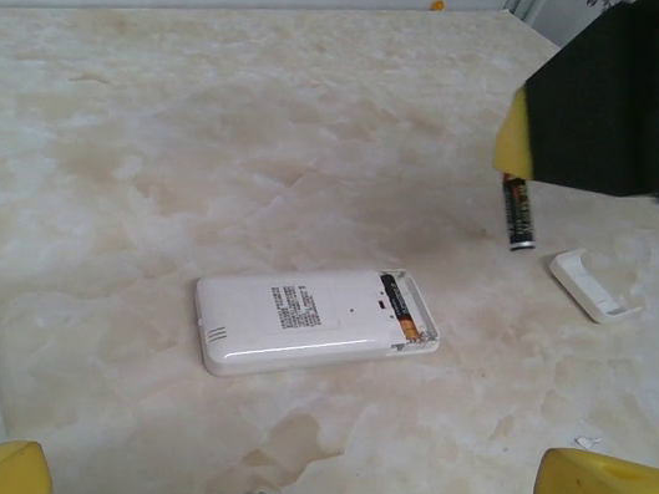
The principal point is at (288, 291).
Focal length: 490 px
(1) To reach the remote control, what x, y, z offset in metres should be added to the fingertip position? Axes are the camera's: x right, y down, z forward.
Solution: (0.004, -0.020, 0.150)
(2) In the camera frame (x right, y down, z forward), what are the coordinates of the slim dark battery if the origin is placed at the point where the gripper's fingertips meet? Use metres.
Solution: (0.090, -0.065, 0.098)
